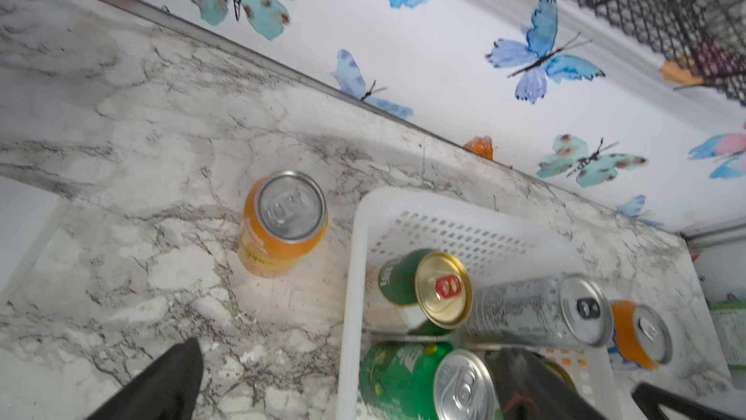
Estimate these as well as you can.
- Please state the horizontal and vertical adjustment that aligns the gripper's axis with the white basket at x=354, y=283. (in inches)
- right by 0.2 in / down by 3.4 in
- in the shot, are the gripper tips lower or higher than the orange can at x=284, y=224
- lower
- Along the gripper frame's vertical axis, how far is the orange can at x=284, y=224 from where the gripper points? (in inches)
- down by 1.7 in
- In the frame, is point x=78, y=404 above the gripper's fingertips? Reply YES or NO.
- NO
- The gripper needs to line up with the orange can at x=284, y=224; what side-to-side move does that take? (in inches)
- left by 1.8 in
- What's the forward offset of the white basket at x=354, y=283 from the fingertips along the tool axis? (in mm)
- approx. 119 mm
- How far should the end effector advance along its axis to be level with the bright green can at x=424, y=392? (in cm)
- approx. 7.4 cm
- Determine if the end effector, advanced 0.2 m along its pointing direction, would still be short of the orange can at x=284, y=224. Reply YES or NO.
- NO
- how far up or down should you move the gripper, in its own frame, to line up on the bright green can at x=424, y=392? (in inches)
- down by 5.4 in
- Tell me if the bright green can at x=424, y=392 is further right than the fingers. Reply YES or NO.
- YES
